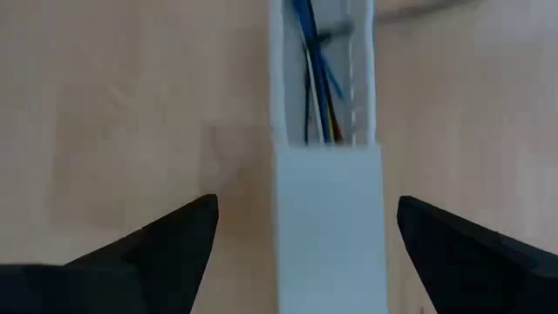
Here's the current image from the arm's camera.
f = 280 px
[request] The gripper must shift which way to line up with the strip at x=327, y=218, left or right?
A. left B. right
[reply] B
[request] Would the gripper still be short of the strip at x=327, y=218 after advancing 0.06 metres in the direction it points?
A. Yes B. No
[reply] B
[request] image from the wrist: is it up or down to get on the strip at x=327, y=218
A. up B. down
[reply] B
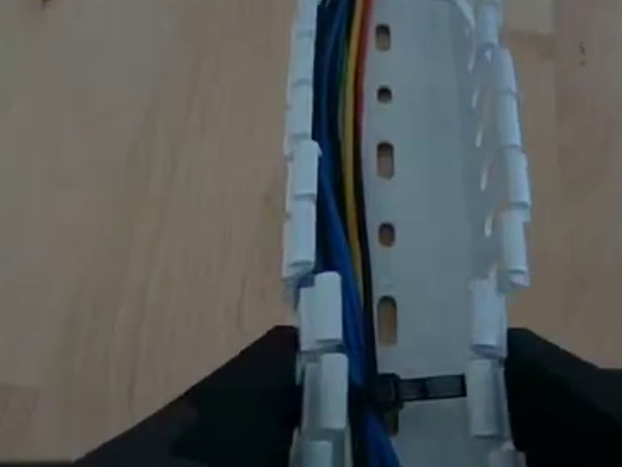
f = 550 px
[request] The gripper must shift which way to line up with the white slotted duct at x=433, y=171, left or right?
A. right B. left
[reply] A
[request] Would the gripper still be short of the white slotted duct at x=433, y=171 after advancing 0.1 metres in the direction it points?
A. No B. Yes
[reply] A
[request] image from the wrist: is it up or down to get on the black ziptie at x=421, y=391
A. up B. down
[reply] B
